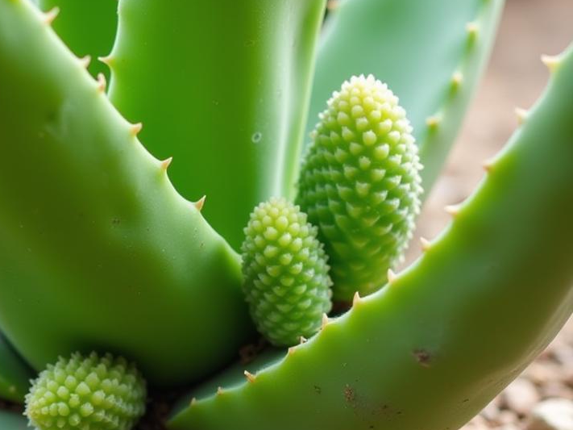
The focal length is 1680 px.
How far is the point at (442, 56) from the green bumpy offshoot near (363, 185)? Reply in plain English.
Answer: I'd say 8.0 cm.
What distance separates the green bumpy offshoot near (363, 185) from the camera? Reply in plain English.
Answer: 43.1 cm or so.
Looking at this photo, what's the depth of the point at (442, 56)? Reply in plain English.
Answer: Maybe 49.3 cm.
